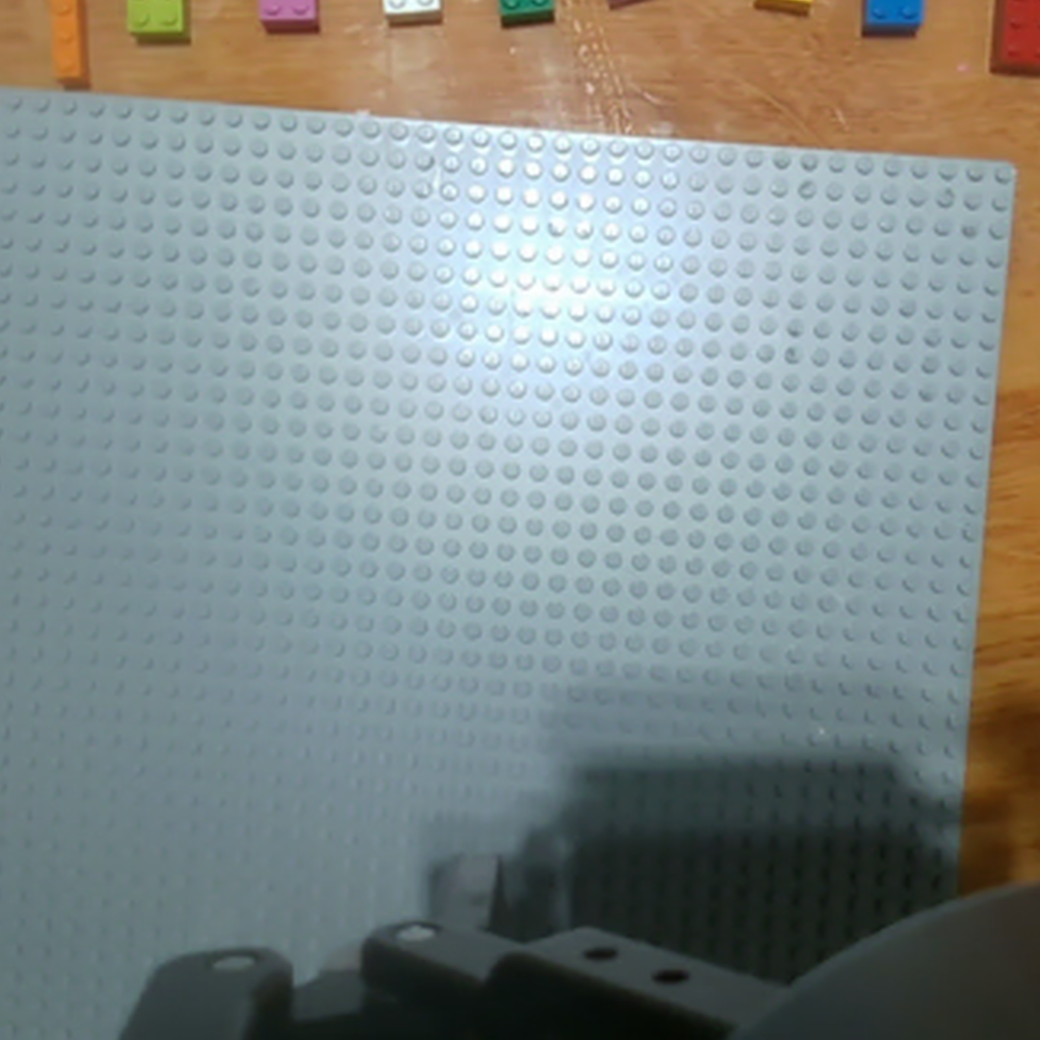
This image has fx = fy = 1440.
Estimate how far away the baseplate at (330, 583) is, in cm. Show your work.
Physical size ≈ 24.9 cm
Edges: (306, 960), (360, 117)
Size in pixels = √((360 − 306)² + (960 − 117)²) = 845 px
Depth = focal length × physical size / size in pixels = 1440 × 24.9 / 845 = 42.4 cm
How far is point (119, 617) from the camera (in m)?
0.427
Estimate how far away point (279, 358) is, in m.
0.425
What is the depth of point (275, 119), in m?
0.422
